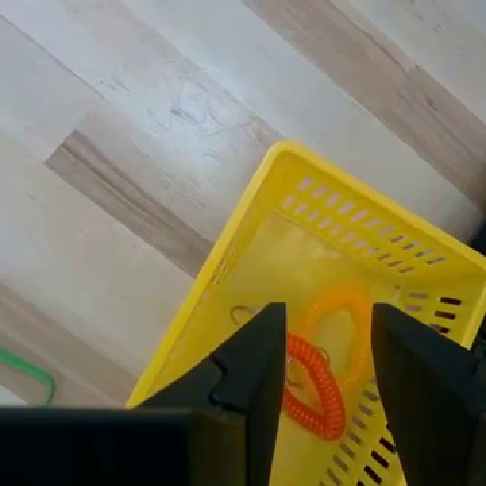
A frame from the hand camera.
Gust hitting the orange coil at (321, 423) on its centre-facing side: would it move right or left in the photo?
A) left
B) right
B)

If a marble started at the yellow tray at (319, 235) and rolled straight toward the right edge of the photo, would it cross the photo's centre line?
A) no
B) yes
A)

